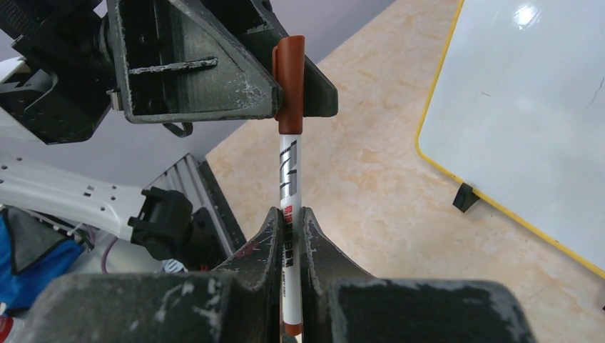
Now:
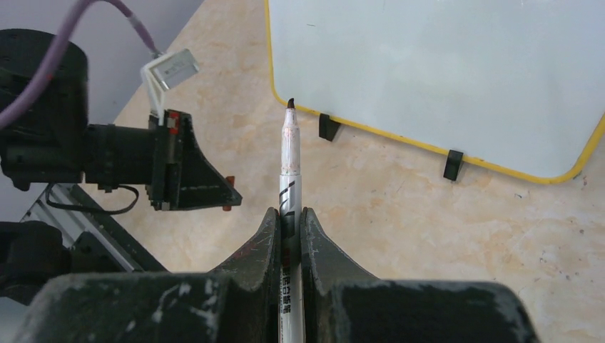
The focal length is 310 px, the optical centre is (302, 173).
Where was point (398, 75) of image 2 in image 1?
[580, 178]
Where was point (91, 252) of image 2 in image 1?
[204, 228]
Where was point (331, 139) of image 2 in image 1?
[464, 210]
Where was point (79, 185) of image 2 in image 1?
[208, 162]
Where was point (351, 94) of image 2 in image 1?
[507, 176]
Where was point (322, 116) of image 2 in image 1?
[464, 185]
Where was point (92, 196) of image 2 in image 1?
[216, 177]
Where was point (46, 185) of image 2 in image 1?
[186, 152]
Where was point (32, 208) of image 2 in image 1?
[169, 169]
